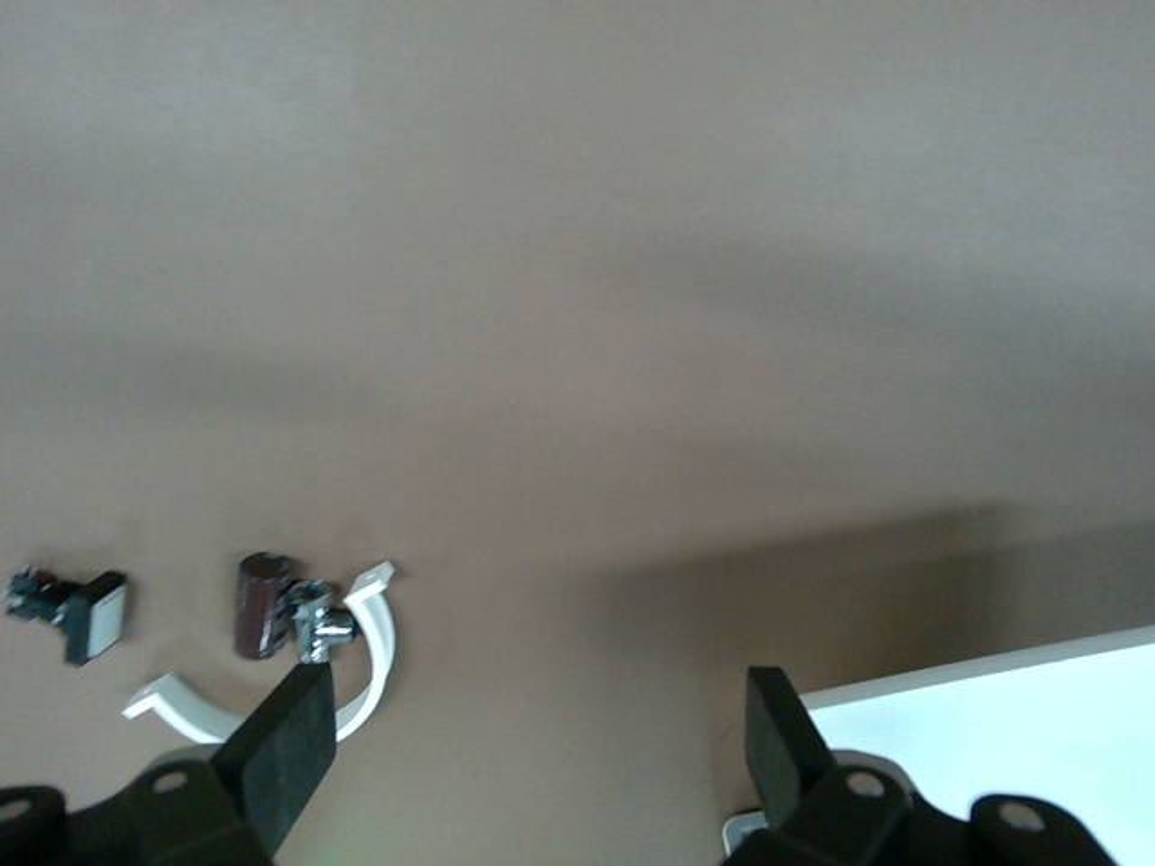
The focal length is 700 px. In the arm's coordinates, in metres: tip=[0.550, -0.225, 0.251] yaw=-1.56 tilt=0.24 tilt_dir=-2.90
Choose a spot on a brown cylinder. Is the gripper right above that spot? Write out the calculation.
Brown cylinder: pixel (260, 601)
Going straight down, the gripper lands at: (539, 408)
Error right in the picture ≈ -0.171 m
Error up in the picture ≈ -0.109 m
Picture right, in the arm's axes = (cos(yaw), sin(yaw)) = (cos(-1.56), sin(-1.56)) = (0.011, -1.000)
Picture up, in the arm's axes = (-sin(yaw), cos(yaw)) = (1.000, 0.011)
Move = error right × picture right + error up × picture up = -0.171 × (0.011, -1.000) + (-0.109) × (1.000, 0.011) = (-0.111, 0.170) m
New position = tip + move = (0.550, -0.225) + (-0.111, 0.170) = (0.439, -0.055) m
Length of the move = √((-0.111)² + 0.170²) = 0.203 m
Lined up (within 0.02 m)? 0.203 ≥ 0.02, so no
